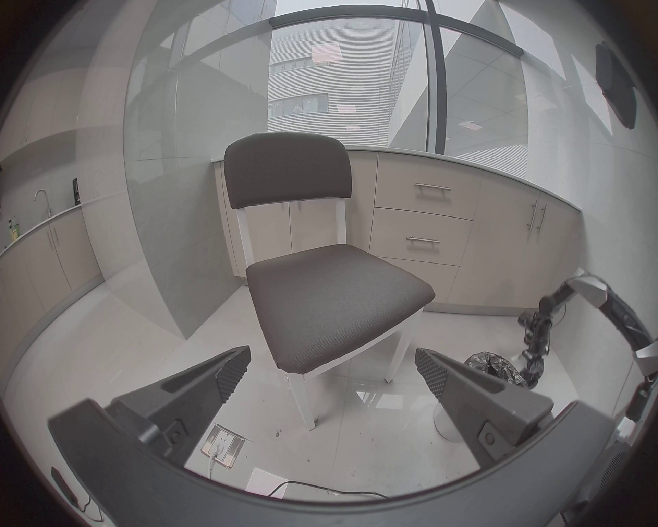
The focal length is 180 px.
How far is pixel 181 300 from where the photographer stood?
64.9cm

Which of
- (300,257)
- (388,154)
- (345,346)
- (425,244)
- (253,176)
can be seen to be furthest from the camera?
(425,244)

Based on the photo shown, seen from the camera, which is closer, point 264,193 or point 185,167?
point 264,193

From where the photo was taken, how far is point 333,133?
41.66 inches

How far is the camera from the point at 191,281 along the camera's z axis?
0.70m

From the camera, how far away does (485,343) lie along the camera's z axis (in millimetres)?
697

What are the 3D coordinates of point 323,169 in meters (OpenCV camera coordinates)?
(-0.019, -0.284, 0.504)

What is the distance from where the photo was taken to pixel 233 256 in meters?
0.96

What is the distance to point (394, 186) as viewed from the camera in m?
0.65

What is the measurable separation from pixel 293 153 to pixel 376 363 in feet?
2.65

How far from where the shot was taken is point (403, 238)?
0.74m

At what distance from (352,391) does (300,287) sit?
47.6 centimetres

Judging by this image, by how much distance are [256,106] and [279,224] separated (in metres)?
0.90

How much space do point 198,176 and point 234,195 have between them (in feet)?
1.61

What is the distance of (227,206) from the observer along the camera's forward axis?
0.83 metres

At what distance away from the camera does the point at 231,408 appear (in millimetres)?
460

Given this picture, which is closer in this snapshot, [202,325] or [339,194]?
[339,194]

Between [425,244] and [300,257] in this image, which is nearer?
[300,257]

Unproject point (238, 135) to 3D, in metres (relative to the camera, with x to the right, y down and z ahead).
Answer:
(-0.531, -0.745, 0.832)

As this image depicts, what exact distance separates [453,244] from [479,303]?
16.78 inches

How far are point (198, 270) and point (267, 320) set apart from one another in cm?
70.6

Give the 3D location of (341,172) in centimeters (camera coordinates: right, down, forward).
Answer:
(4.1, -29.4, 54.0)

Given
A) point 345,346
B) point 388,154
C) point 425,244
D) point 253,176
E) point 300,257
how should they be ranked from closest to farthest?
point 345,346
point 253,176
point 300,257
point 388,154
point 425,244
